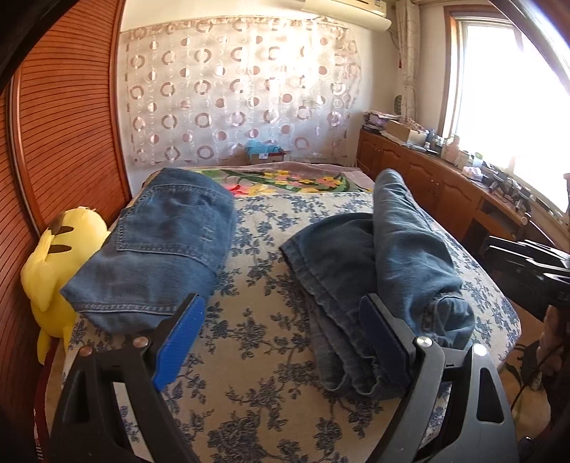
Between the spot at pixel 145,326 and the spot at pixel 286,106, the one closer to the camera is the spot at pixel 145,326.
Along the camera's viewing axis, the spot at pixel 367,61 is 5.1 ft out.
In this photo, of the spot at pixel 252,288 and the spot at pixel 258,76, the one closer to the camera is the spot at pixel 252,288.
The spot at pixel 192,370 appears at a camera distance of 0.5 ft.
The range from the camera to the spot at pixel 398,166 is 5.2 ft.
